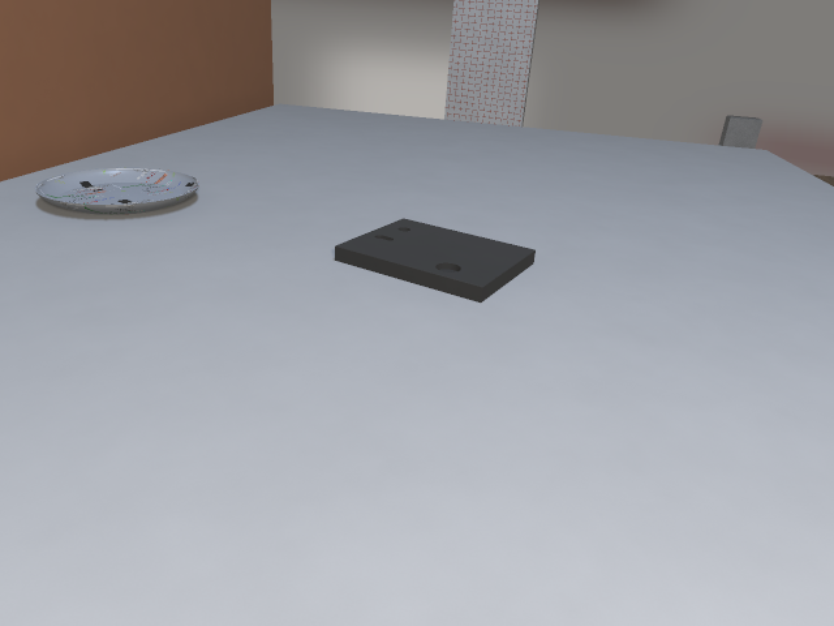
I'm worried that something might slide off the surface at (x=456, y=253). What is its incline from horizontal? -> 0°.
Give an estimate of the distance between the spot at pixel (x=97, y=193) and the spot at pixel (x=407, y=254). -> 35.8cm.
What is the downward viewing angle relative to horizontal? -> 25°.
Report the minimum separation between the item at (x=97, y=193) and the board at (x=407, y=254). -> 19.6cm.
